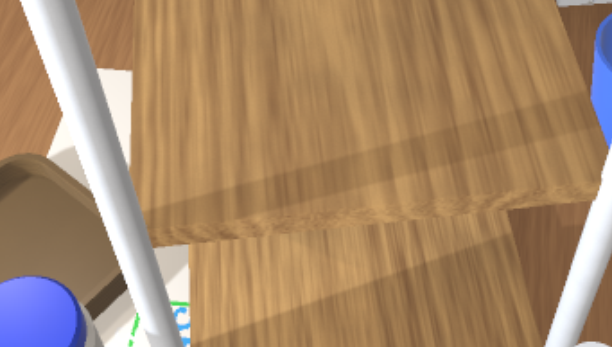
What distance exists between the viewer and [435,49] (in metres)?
0.463

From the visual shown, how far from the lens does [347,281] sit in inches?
24.42

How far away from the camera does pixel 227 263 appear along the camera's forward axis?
63.2 centimetres

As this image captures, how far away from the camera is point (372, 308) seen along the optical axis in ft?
1.997

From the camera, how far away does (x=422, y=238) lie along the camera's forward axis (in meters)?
0.636

